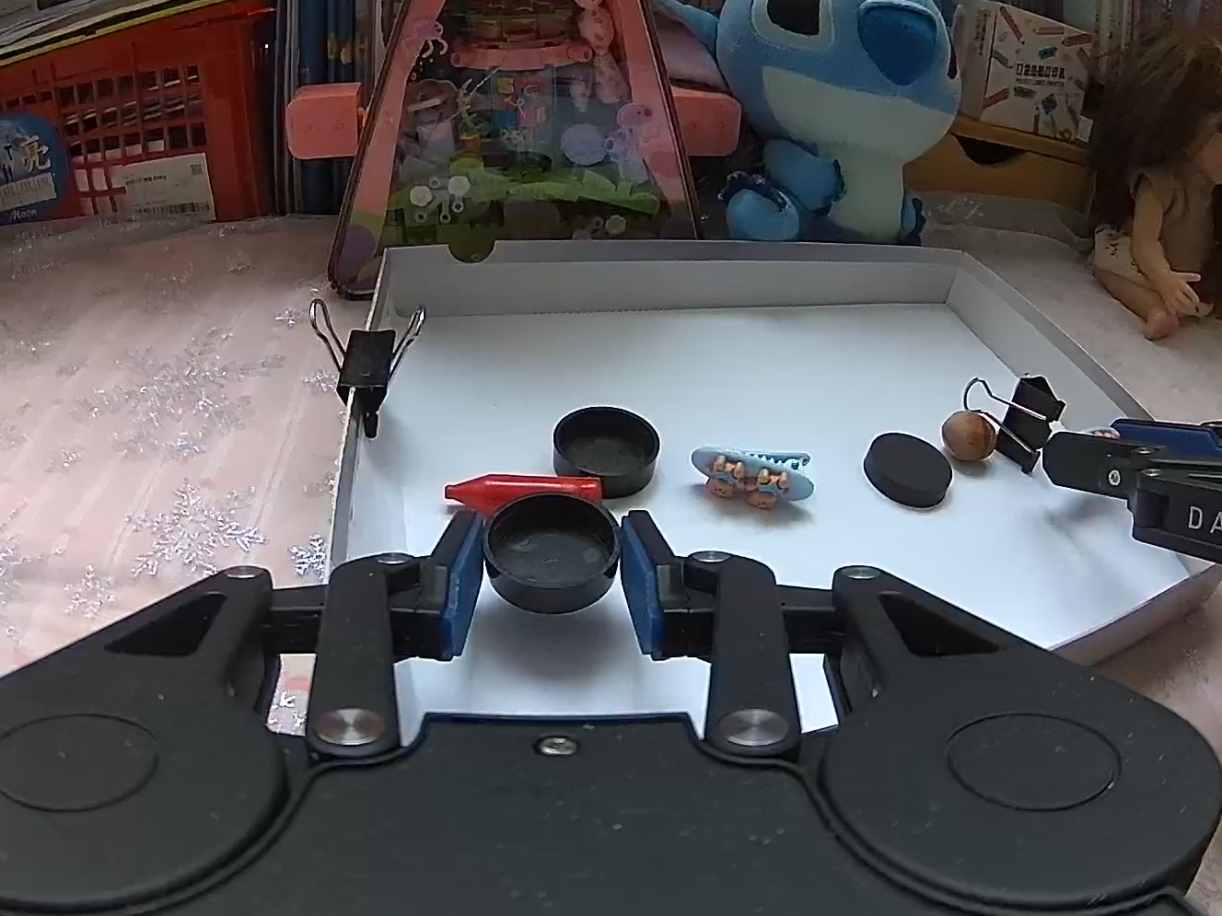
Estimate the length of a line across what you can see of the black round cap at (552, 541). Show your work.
Actual size ~ 2.9 cm
Edges: (552, 495), (552, 613)
Apparent size = 613 - 495 = 118 px
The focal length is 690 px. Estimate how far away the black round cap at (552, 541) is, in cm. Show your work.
Distance from the camera = focal length * actual size / apparent size = 690 * 2.9 / 118 = 17.0 cm
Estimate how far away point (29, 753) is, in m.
0.043
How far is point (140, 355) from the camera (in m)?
0.261
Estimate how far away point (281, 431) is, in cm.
22.8
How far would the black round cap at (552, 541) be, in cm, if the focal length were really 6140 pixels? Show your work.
Distance from the camera = focal length * actual size / apparent size = 6140 * 2.9 / 118 = 150.9 cm
